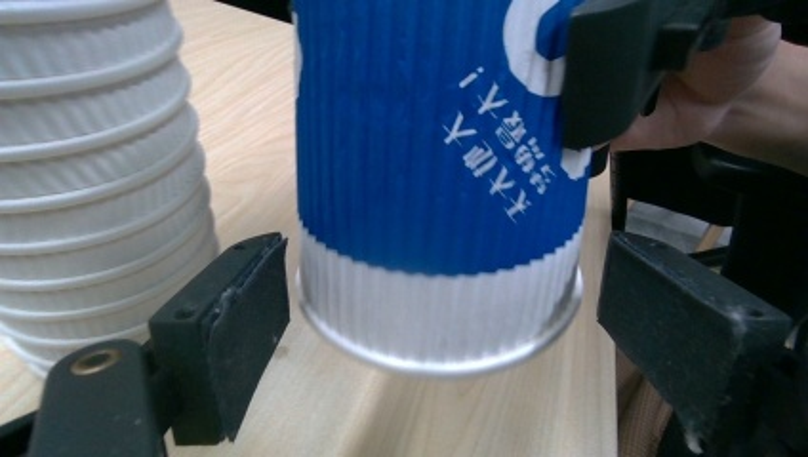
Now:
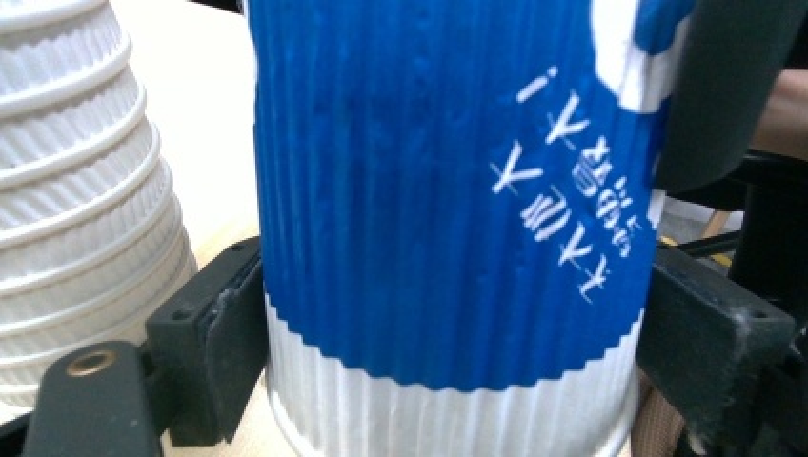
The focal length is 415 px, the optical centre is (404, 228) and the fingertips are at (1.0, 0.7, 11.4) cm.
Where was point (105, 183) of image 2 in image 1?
[144, 161]
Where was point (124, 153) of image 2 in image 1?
[163, 136]
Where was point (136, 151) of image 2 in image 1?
[174, 135]
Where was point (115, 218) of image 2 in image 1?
[148, 193]
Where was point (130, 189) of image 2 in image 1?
[165, 169]
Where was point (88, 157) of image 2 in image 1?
[132, 136]
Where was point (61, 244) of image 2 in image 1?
[100, 212]
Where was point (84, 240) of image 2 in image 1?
[120, 211]
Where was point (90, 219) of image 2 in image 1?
[126, 193]
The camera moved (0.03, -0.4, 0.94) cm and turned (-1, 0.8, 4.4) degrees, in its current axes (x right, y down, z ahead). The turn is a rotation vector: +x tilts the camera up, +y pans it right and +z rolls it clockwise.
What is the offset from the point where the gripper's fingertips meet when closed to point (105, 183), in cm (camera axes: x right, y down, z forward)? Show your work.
Same point in image 1: (144, 161)
Lens distortion: small
Without the rotation = (144, 161) rotated by (1, -0.8, -4.4) degrees = (130, 174)
Parallax in x = 130 − 105 = 25 px
Pixels from centre = 130 − 404 = -274 px
Depth = (focal length × move right − pixels from centre × move ahead) / parallax = (415 × 0.03 − (-274) × 0.94) / 25 = (12.45 − (-257.56)) / 25 = 270.01 / 25 = 10.8 cm
Right of the camera = (x − centre x) × depth / focal length = (105 − 404) × 10.8 / 415 = -7.8 cm
Down from the camera = (y − centre y) × depth / focal length = (183 − 228) × 10.8 / 415 = -1.2 cm
From the fingertips = (right, down, depth) − fingertips = (-7.8, -1.2, 10.8) − (1.0, 0.7, 11.4) = (-8.8, -1.9, -0.6) cm
Is that point where the fingertips would close? no
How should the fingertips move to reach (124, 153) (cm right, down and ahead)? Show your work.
Same point in image 1: (163, 136)
Lens distortion: small
Without the rotation = (163, 136) rotated by (1, -0.8, -4.4) degrees = (148, 147)
Parallax in x = 148 − 124 = 24 px
Pixels from centre = 148 − 404 = -256 px
Depth = (focal length × move right − pixels from centre × move ahead) / parallax = (415 × 0.03 − (-256) × 0.94) / 24 = (12.45 − (-240.64)) / 24 = 253.09 / 24 = 10.5 cm
Right of the camera = (x − centre x) × depth / focal length = (124 − 404) × 10.5 / 415 = -7.1 cm
Down from the camera = (y − centre y) × depth / focal length = (153 − 228) × 10.5 / 415 = -1.9 cm
From the fingertips = (right, down, depth) − fingertips = (-7.1, -1.9, 10.5) − (1.0, 0.7, 11.4) = (-8.1, -2.6, -0.9) cm
Is that point where the fingertips would close? no
